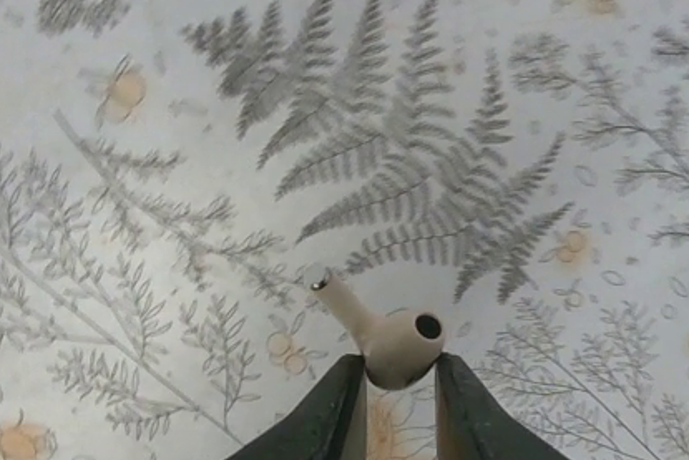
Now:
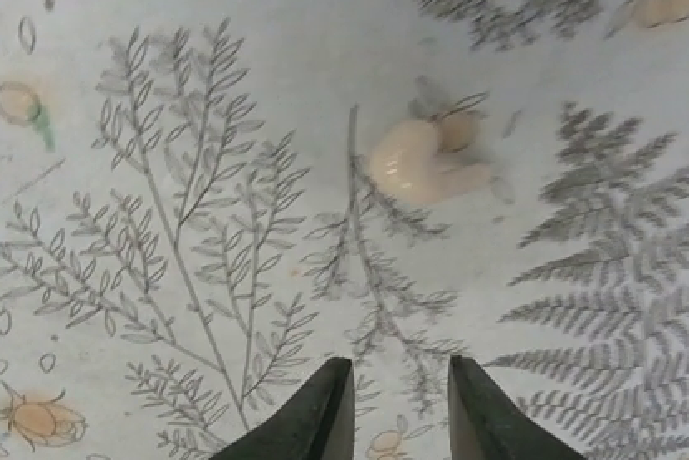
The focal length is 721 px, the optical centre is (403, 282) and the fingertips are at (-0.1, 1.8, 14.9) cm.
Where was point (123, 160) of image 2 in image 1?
out of view
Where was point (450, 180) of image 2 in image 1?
[153, 121]
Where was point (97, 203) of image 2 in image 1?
out of view
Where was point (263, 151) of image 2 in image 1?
[25, 171]
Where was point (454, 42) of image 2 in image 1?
[82, 39]
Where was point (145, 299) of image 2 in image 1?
[24, 312]
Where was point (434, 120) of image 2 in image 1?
[110, 90]
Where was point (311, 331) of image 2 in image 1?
[148, 279]
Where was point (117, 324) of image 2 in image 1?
[20, 341]
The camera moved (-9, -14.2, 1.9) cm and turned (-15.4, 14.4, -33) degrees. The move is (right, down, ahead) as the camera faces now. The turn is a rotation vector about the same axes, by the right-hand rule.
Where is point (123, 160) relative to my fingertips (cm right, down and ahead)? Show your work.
In image 1: out of view, so can't triangulate
Depth ≈ 15.6 cm
Right of the camera = (x - centre x) * depth / focal length = (123 - 403) * 15.6 / 721 = -6.1 cm
Down from the camera = (y - centre y) * depth / focal length = (160 - 282) * 15.6 / 721 = -2.6 cm
Offset = (right, down, depth) - fingertips = (-6.1, -2.6, 15.6) - (-0.1, 1.8, 14.9) = (-6.0, -4.4, 0.7) cm
Would the fingertips close on that exact spot? no
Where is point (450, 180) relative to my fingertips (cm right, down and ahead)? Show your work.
In image 1: (153, 121)
Lens distortion: small
With the camera's turn undone = (153, 121) rotated by (15.4, -14.4, 33) degrees = (117, -332)
Shift in y = -332 - 180 = -512 px
Pixels from centre = -332 - 282 = -614 px
Depth = (focal length * move down - pixels from centre * move ahead) / shift = (721 * (-14.2) - (-614) * 1.9) / (-512) = (-10238.2 - (-1166.6)) / (-512) = -9071.6 / (-512) = 17.7 cm
Right of the camera = (x - centre x) * depth / focal length = (450 - 403) * 17.7 / 721 = 1.2 cm
Down from the camera = (y - centre y) * depth / focal length = (180 - 282) * 17.7 / 721 = -2.5 cm
Offset = (right, down, depth) - fingertips = (1.2, -2.5, 17.7) - (-0.1, 1.8, 14.9) = (1.3, -4.3, 2.8) cm
Would the fingertips close on that exact spot? no
